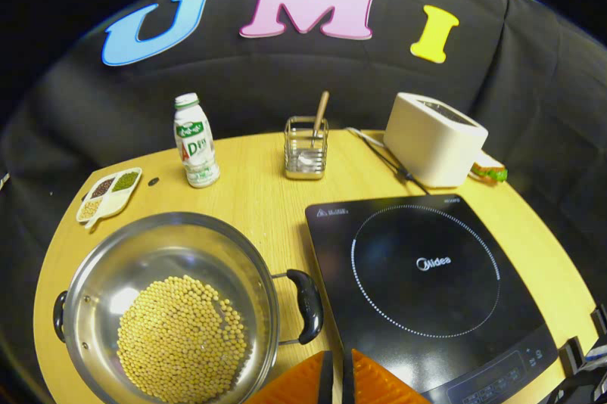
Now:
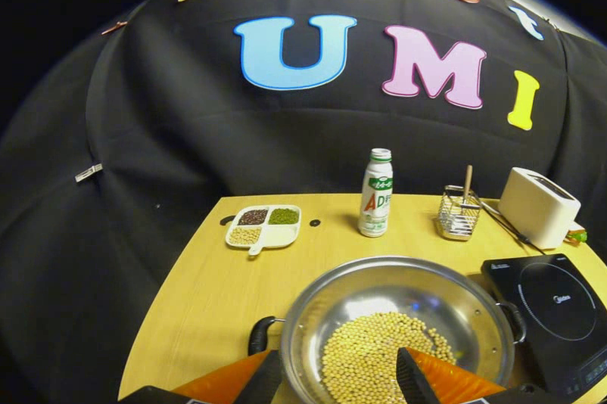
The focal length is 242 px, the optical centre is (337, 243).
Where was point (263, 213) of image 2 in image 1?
[111, 182]
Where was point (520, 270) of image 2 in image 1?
[366, 218]
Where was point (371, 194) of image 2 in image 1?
[181, 143]
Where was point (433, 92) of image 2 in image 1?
[304, 27]
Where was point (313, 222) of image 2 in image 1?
[152, 181]
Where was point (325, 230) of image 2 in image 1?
[160, 187]
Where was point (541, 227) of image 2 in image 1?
[428, 159]
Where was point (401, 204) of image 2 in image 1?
[255, 146]
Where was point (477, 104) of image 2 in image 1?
[364, 34]
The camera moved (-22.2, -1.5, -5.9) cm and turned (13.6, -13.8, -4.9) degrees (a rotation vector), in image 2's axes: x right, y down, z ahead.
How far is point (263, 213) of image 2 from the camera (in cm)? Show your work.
In image 1: (111, 182)
Lens distortion: too large to triangulate
Estimated depth ≈ 56.1 cm
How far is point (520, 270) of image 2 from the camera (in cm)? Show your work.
In image 1: (366, 218)
Lens distortion: too large to triangulate
Estimated depth ≈ 33.7 cm
